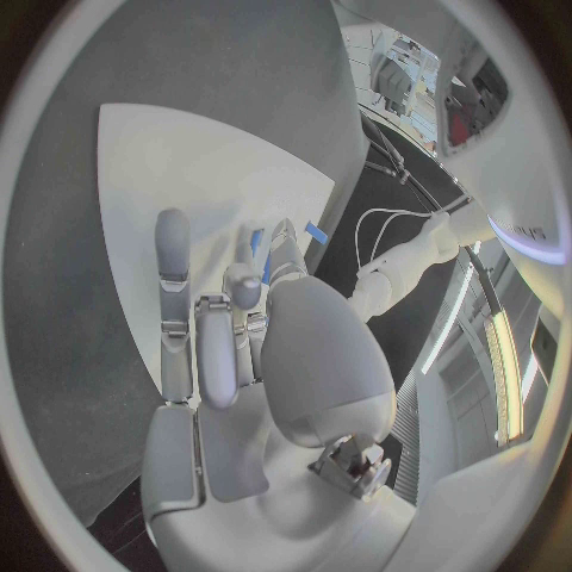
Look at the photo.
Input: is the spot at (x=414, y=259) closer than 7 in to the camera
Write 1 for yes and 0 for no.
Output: 0
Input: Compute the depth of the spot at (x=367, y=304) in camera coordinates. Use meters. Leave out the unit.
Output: 0.343
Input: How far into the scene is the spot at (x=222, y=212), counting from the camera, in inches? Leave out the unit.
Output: 4.5
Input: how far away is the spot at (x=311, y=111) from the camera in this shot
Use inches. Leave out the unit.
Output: 5.2
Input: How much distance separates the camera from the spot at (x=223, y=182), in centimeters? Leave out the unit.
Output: 10.0
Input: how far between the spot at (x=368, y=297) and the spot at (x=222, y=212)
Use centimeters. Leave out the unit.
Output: 34.6
